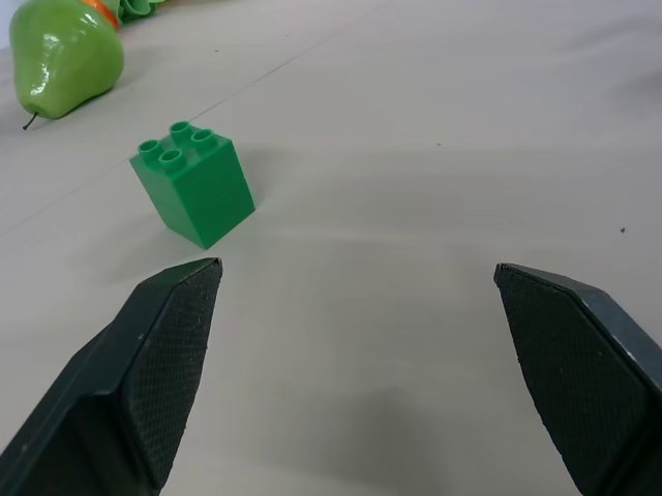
Which has the larger distance to the camera, the point at x=158, y=464 or the point at x=196, y=185? Format: JSON

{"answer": "point at x=196, y=185"}

From this vantage point, how far off is the point at x=150, y=221 (millimeters)? Format: JSON

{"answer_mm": 198}

I need to know: is the point at x=163, y=227 nearer the camera than the point at x=445, y=463 is? Format: JSON

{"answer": false}

i need the depth for the point at x=594, y=332
(in millimeters) Format: JSON

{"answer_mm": 67}

Distance of the point at x=588, y=409 from the lens (millimeters)? Format: JSON

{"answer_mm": 66}

Give the 3D distance separating the point at x=163, y=227 and the point at x=445, y=463. (in millimeters) Format: JSON

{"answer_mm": 158}

